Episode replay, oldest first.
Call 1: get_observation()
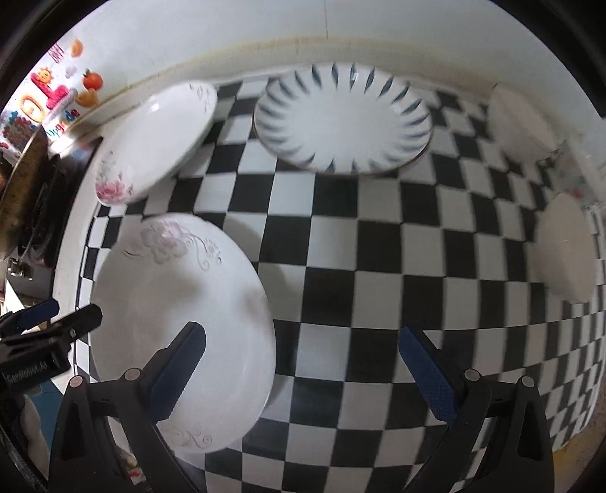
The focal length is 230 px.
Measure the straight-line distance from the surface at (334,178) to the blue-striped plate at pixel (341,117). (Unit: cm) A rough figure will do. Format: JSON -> {"answer_cm": 7}
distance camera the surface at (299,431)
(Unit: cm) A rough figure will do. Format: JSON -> {"answer_cm": 14}
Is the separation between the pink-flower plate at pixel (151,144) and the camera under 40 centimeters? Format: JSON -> {"answer": true}
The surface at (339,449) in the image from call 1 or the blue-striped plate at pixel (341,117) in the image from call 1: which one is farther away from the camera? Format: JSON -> {"answer": "blue-striped plate at pixel (341,117) in the image from call 1"}
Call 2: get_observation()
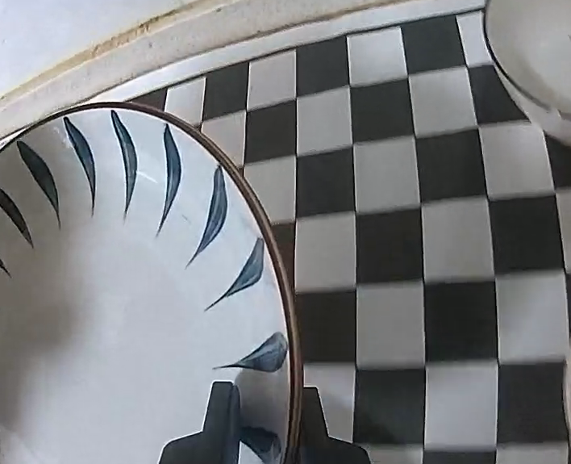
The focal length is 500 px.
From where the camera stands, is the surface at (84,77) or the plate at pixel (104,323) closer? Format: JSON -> {"answer": "plate at pixel (104,323)"}
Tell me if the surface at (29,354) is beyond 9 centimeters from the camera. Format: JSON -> {"answer": true}
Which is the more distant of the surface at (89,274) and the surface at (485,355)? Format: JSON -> {"answer": "surface at (485,355)"}
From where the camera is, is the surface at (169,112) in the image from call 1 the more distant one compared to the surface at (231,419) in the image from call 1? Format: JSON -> {"answer": true}
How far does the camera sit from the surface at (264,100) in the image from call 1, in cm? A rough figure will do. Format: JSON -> {"answer_cm": 20}
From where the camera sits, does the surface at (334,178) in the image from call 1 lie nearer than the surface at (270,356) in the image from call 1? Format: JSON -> {"answer": false}
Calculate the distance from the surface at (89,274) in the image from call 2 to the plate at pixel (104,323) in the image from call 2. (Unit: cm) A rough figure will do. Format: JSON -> {"answer_cm": 2}
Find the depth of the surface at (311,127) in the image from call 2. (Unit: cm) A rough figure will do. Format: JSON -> {"answer_cm": 30}
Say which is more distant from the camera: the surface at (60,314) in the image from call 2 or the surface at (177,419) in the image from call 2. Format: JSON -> {"answer": "surface at (60,314) in the image from call 2"}
